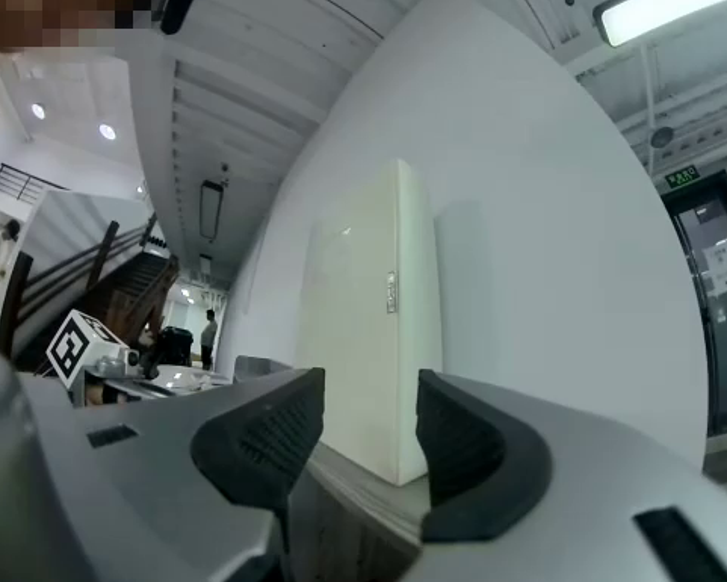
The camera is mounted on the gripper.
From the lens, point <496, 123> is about 25 cm away.
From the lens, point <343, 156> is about 74 cm away.
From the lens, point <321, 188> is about 87 cm away.
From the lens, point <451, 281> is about 27 cm away.
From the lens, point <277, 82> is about 102 cm away.
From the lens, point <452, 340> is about 26 cm away.
